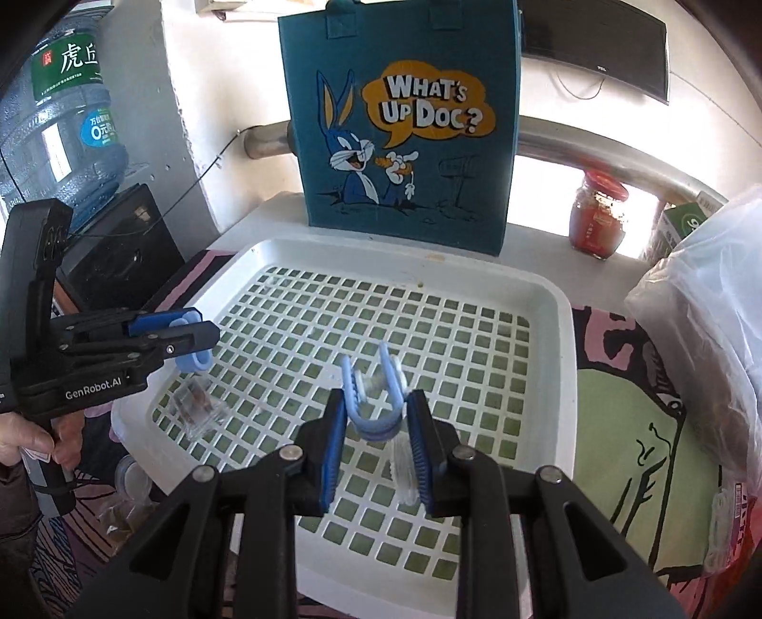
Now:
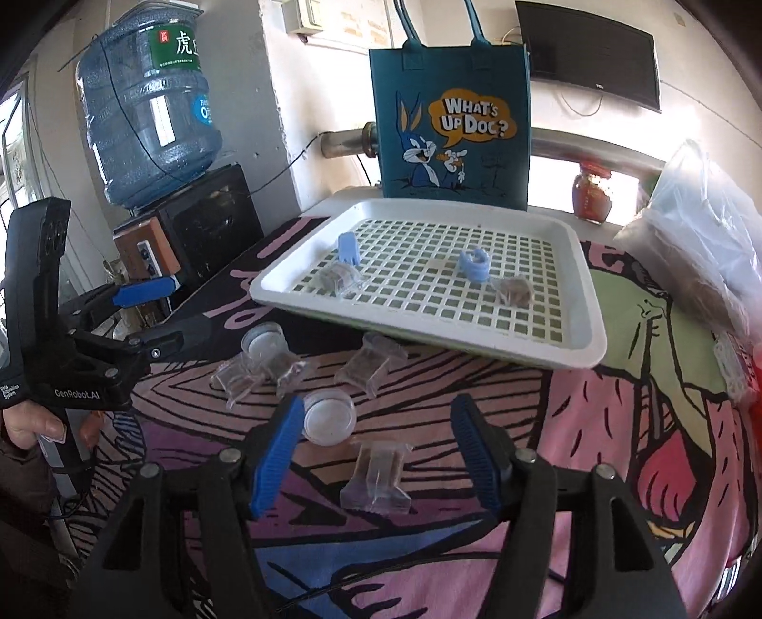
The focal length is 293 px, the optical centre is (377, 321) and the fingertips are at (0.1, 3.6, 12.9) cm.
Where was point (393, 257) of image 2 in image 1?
[287, 341]
